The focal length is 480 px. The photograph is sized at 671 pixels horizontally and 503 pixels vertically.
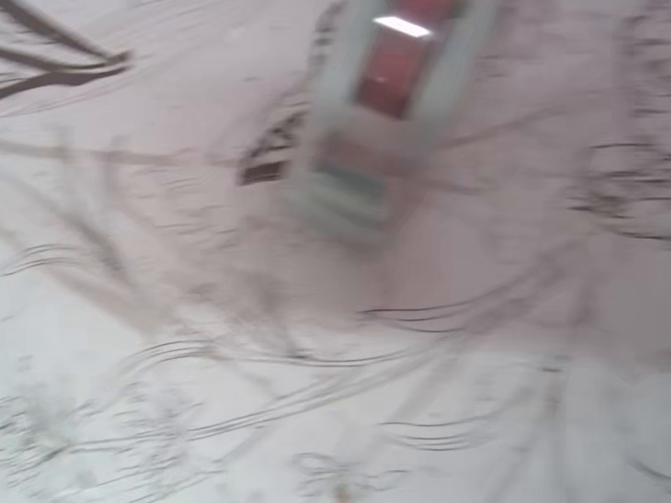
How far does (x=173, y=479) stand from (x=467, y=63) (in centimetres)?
19.1

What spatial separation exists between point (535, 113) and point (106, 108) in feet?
0.633

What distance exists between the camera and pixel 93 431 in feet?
0.635

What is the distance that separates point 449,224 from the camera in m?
0.220

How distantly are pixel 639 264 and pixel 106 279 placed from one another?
0.737ft

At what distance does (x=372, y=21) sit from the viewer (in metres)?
0.176

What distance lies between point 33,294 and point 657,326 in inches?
10.44

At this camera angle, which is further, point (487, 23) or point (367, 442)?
point (367, 442)

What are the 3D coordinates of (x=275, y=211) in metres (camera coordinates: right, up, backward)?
(-0.028, 0.016, -0.215)

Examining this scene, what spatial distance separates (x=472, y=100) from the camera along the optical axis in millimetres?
229

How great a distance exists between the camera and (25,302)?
7.84 inches

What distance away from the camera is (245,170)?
0.216m

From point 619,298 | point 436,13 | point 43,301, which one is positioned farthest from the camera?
point 619,298

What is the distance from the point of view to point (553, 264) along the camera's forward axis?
221 mm

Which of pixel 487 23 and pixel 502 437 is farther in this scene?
pixel 502 437

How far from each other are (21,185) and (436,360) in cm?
20.4

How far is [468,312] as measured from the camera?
0.708 ft

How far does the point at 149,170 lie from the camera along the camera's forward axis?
21.3 cm

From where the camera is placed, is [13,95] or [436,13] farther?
[13,95]

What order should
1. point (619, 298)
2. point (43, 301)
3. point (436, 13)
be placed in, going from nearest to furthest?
point (436, 13) → point (43, 301) → point (619, 298)

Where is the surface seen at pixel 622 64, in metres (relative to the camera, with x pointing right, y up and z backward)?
(0.117, 0.073, -0.236)

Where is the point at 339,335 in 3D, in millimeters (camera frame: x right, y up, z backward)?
(0, -34, -209)

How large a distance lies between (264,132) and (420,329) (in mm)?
106
